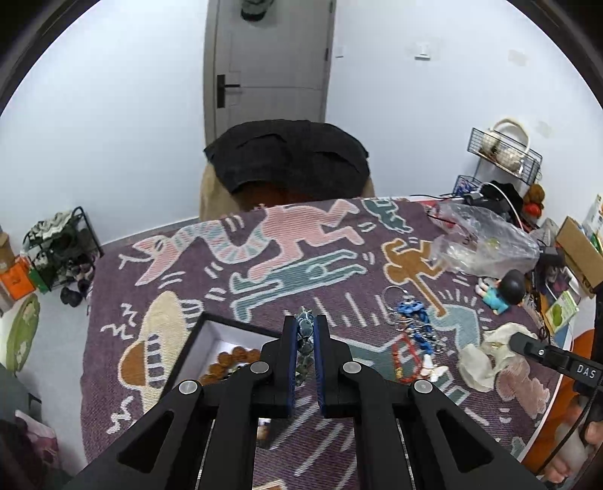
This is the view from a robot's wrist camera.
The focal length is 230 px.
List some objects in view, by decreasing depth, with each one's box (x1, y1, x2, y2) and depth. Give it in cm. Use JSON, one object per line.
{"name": "black jacket", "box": [205, 119, 369, 201], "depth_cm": 60.5}
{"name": "clear plastic bag", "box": [428, 202, 539, 279], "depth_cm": 38.5}
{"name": "blue keychain", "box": [396, 300, 435, 355], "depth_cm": 27.9}
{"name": "cardboard box", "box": [161, 312, 280, 397], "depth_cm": 25.2}
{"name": "red cord bracelet", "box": [392, 332, 422, 384], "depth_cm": 24.7}

